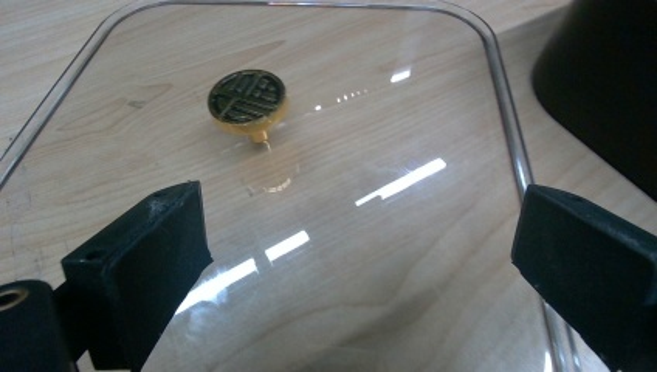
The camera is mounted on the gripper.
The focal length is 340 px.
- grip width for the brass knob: 0.03 m
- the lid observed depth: 0.13 m
